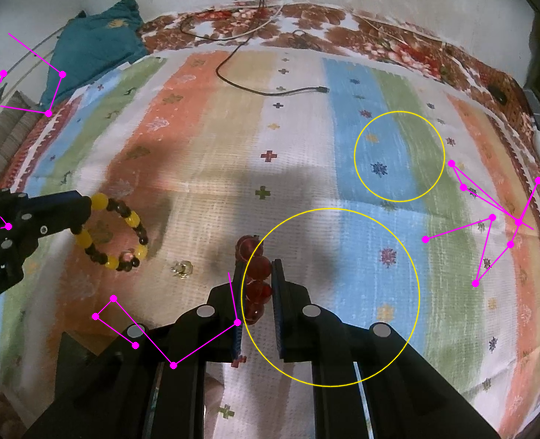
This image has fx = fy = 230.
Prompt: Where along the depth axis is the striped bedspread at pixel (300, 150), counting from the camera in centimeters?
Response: 27.7

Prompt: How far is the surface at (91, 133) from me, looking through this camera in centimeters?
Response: 31.4

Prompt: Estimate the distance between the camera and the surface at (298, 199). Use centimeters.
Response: 24.1

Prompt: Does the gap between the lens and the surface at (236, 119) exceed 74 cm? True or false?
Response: False

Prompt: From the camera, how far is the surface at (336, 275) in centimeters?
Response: 20.6

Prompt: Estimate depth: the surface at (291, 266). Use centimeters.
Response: 21.3

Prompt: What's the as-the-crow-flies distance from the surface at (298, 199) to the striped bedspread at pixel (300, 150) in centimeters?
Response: 7.6

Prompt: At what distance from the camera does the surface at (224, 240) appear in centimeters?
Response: 22.7

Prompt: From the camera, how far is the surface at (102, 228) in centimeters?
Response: 22.7

